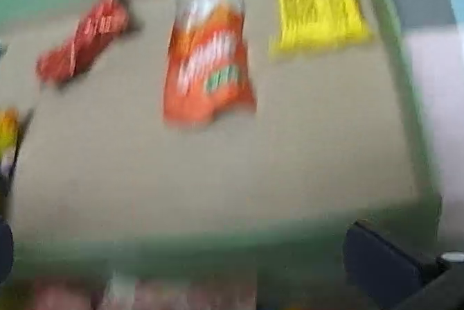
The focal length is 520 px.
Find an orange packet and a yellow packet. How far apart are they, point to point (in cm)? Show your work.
Orange packet: pixel (209, 65), depth ≈ 32.6 cm
Yellow packet: pixel (316, 3), depth ≈ 31.8 cm
Gap across the image ≈ 8.0 cm
Depth gap = 32.6 - 31.8 = 0.8 cm
Total distance = √(gap across the image² + depth gap²) = √(8.0² + 0.8²) = 8.0 cm
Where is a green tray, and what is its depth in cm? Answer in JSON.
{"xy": [391, 32], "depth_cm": 25.4}
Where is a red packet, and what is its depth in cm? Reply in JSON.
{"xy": [87, 41], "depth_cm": 37.6}
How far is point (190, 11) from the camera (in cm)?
37.8
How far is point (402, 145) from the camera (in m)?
0.26
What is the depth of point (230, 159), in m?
0.30
